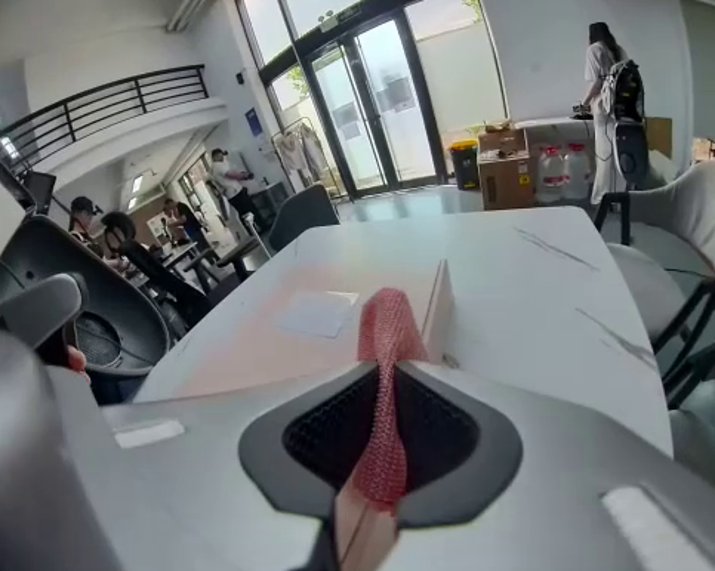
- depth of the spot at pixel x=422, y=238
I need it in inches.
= 15.0
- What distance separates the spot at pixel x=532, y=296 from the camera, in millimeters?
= 202
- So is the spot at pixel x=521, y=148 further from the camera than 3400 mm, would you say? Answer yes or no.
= no
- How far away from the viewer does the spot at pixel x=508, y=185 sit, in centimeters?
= 153.6
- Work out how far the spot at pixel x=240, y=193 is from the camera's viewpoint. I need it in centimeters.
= 362.8
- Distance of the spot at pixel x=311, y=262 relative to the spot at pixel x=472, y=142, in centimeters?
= 251.7
